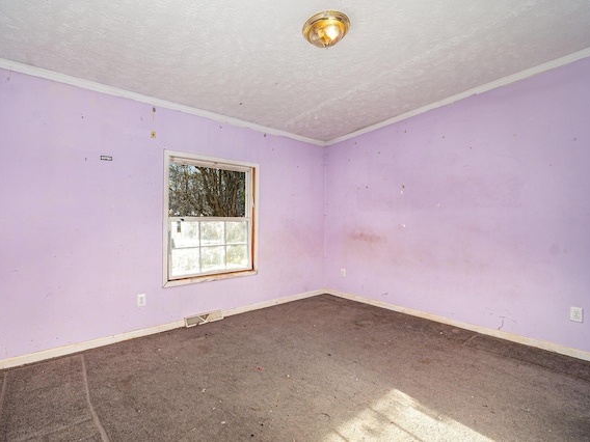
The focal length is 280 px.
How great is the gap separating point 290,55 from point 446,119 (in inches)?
80.1

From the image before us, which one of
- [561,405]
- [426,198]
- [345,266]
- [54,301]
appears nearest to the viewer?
[561,405]

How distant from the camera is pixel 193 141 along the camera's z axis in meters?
3.20

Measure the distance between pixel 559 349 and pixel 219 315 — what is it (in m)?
3.28

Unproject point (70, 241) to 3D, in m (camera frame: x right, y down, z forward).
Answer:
(-2.00, 0.18, 2.41)

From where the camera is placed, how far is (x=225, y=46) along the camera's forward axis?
2102 millimetres

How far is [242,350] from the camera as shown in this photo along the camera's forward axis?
2569 millimetres

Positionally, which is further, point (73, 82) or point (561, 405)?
point (73, 82)

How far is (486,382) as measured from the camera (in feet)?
6.99

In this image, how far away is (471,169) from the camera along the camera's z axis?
3.12 m

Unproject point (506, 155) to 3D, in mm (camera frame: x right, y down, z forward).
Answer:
(2053, -643, 2879)

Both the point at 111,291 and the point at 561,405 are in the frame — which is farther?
the point at 111,291

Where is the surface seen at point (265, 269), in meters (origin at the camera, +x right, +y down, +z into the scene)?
(-0.42, 0.67, 3.88)

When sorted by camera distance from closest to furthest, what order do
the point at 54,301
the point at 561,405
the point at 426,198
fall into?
the point at 561,405, the point at 54,301, the point at 426,198

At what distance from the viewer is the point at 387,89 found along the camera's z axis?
9.57 ft

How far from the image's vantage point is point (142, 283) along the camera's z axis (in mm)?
2826

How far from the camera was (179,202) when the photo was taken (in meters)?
3.16

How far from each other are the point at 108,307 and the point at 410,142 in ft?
12.5

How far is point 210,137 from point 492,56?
2.82 meters

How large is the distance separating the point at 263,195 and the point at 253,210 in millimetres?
249

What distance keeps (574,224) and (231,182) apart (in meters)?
3.45

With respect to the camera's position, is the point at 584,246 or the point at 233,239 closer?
the point at 584,246

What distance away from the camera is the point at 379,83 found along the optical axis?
278 centimetres
